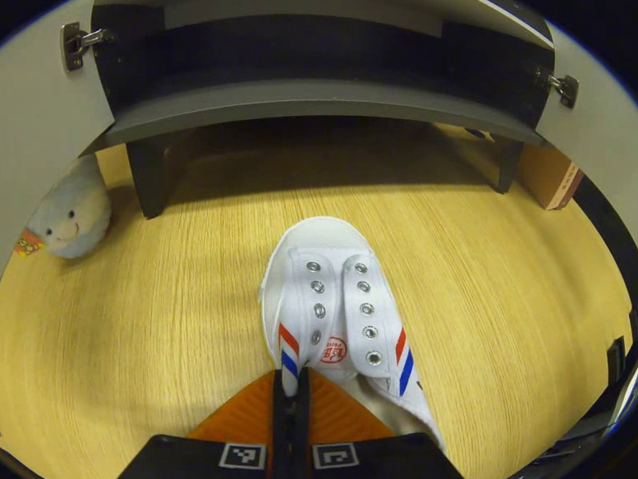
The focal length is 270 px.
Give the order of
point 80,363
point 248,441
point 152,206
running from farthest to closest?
point 152,206 > point 80,363 > point 248,441

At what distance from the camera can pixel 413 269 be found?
22.8cm

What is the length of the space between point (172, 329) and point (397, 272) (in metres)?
0.198

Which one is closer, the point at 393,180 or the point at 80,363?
the point at 80,363

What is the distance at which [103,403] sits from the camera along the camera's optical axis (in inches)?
4.51

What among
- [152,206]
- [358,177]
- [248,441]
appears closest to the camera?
[248,441]

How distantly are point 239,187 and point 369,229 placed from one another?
15.4 centimetres

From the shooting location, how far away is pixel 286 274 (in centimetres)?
16.9

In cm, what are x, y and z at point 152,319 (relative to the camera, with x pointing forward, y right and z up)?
(17.5, -13.6, -7.4)

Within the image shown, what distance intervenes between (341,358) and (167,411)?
135 millimetres

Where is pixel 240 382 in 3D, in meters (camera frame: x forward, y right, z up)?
(0.152, -0.053, -0.113)

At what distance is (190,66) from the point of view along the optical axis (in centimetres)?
29.1

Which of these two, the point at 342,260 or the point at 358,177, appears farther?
the point at 358,177

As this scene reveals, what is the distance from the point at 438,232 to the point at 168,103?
0.994 ft

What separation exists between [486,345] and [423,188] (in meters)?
0.219

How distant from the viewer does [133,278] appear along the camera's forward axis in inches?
7.76

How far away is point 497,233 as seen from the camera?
27.3cm

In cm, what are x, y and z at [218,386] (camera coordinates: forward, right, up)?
(14.8, -6.8, -11.7)

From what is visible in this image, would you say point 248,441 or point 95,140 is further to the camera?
point 95,140

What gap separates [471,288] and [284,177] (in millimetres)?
246

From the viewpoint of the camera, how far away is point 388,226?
0.859 ft

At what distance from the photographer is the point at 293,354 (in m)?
0.132

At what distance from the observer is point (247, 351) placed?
0.169 meters
